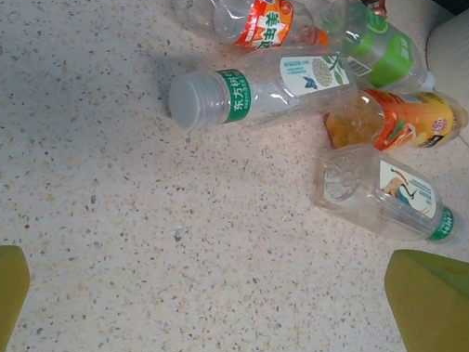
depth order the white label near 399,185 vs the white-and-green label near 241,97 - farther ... white label
